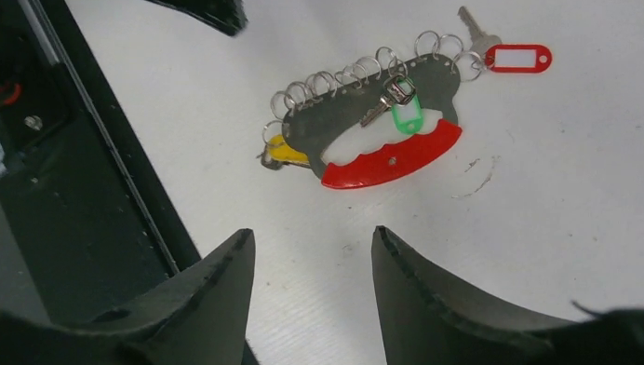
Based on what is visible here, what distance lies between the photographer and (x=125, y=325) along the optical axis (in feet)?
0.207

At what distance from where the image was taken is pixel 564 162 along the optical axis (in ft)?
0.985

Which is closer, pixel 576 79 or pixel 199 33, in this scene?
pixel 576 79

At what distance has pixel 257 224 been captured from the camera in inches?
13.54

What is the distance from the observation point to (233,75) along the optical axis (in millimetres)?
363

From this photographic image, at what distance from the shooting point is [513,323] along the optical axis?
0.210ft

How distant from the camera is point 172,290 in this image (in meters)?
0.088

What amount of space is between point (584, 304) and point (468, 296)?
0.266 m

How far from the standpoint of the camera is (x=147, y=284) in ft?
1.183

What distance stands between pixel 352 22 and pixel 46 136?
31.8cm

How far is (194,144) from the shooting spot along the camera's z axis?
14.31 inches

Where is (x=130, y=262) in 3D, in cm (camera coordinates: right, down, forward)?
(-17.7, 7.4, 36.5)

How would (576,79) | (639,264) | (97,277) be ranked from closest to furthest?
(639,264)
(576,79)
(97,277)

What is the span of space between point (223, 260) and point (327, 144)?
0.238 metres

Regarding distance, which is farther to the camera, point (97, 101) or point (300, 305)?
point (97, 101)

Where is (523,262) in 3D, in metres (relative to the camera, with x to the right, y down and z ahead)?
(0.150, 0.059, 0.299)

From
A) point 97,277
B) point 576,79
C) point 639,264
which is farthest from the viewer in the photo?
point 97,277

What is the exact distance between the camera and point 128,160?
14.86 inches

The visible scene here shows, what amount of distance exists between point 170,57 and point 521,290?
0.361 metres

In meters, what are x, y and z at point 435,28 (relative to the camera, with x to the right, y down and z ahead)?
(0.092, -0.126, 0.330)

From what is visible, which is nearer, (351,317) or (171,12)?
(351,317)

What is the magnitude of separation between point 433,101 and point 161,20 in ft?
0.878

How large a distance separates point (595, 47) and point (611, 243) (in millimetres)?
147
